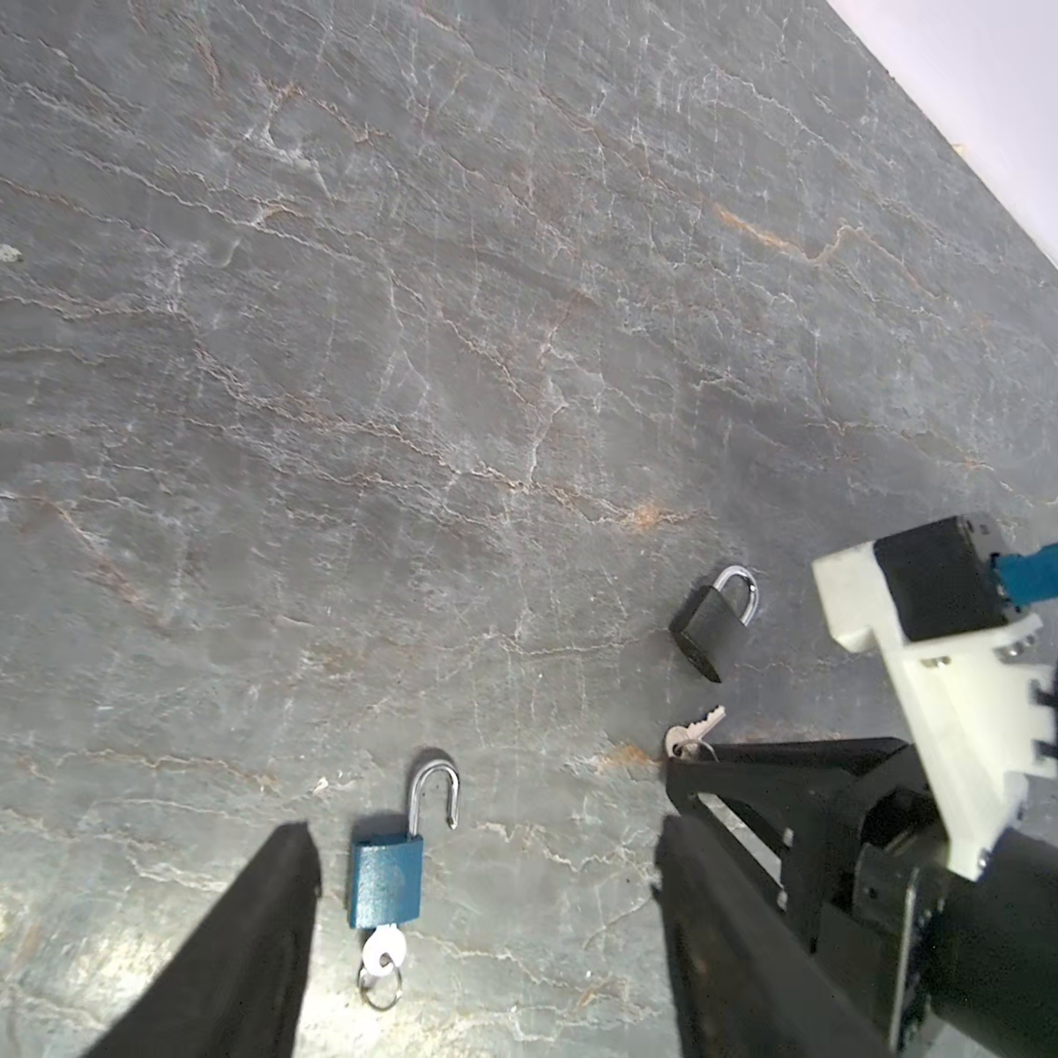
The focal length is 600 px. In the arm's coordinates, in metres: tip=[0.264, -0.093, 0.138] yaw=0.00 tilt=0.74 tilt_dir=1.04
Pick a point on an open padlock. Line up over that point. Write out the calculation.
Open padlock: pixel (388, 883)
Going straight down, the gripper lands at: (314, 731)
Offset right in the image ~ 0.025 m
Offset up in the image ~ -0.047 m
Image right, in the arm's axes = (cos(yaw), sin(yaw)) = (cos(0.00), sin(0.00)) = (1.000, 0.000)
Image up, in the arm's axes = (-sin(yaw), cos(yaw)) = (0.000, 1.000)
Move = offset right * image right + offset up * image up = 0.025 * (1.000, 0.000) + (-0.047) * (0.000, 1.000) = (0.025, -0.047) m
New position = tip + move = (0.264, -0.093) + (0.025, -0.047) = (0.289, -0.140) m
Length of the move = sqrt(0.025**2 + (-0.047)**2) = 0.053 m
Lined up already (within 0.02 m)? 0.053 >= 0.02, so no
